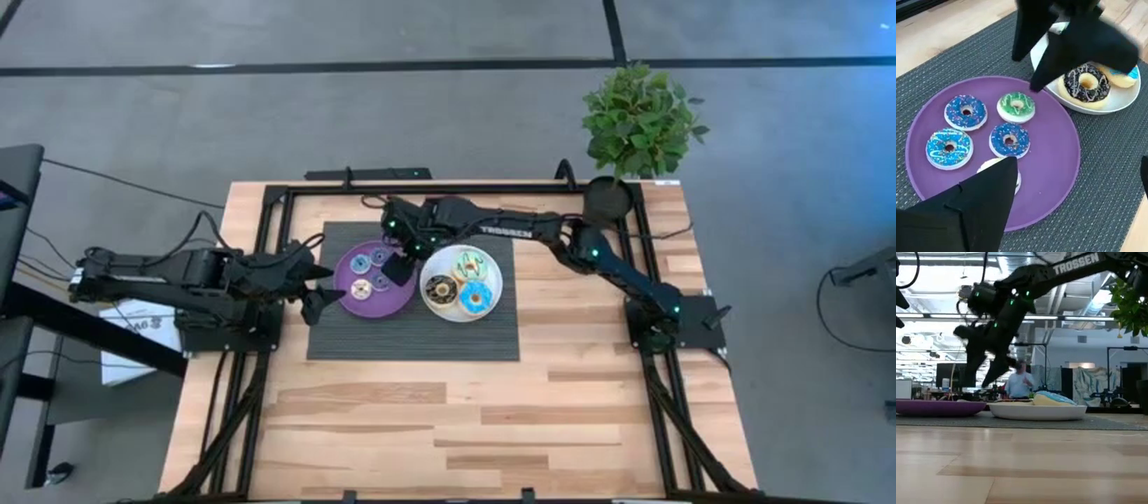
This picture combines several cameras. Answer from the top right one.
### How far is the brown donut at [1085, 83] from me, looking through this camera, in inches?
It's roughly 13.1 in from the lens.

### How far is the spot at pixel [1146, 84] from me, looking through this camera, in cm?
39.9 cm from the camera.

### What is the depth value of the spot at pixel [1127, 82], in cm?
It's roughly 34.8 cm from the lens.

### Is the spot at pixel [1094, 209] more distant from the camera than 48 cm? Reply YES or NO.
NO

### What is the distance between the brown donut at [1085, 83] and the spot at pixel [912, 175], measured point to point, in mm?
About 249 mm, straight-line.

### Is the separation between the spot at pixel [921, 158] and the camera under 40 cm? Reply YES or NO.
YES

